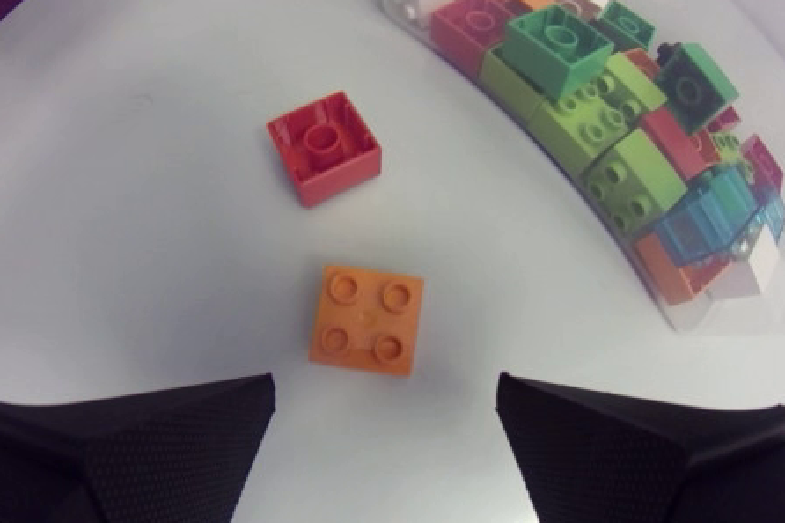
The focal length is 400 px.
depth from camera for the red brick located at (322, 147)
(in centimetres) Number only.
14.4

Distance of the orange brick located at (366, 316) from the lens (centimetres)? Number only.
12.1

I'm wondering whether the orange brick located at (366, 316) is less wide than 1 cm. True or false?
false

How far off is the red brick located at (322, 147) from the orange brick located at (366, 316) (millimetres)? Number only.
67

